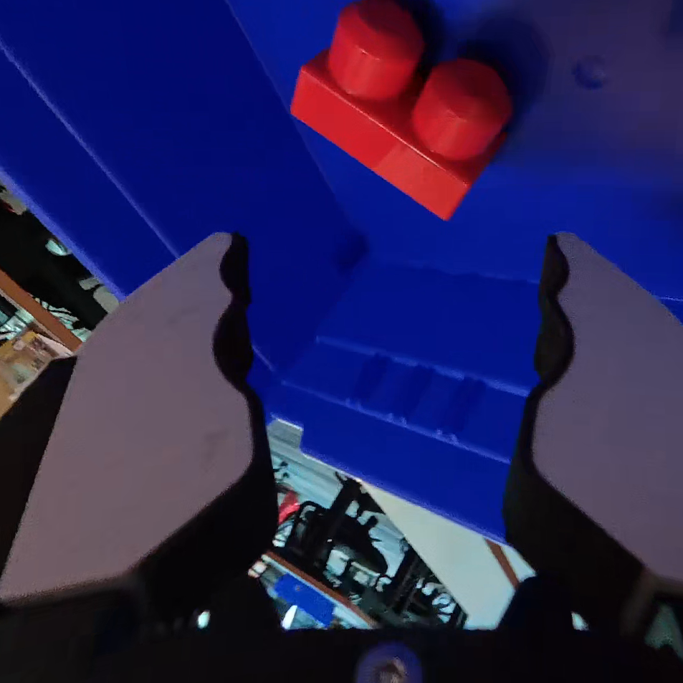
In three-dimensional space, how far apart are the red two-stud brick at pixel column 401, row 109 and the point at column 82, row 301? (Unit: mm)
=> 1525 millimeters.
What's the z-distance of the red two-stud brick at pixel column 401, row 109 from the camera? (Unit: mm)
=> 171 millimeters.
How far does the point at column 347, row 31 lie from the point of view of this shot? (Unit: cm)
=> 15.6 centimeters.
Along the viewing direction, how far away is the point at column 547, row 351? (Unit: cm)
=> 10.0 centimeters.
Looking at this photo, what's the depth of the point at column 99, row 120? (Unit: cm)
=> 19.1 centimeters.
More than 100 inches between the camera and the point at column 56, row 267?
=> No.
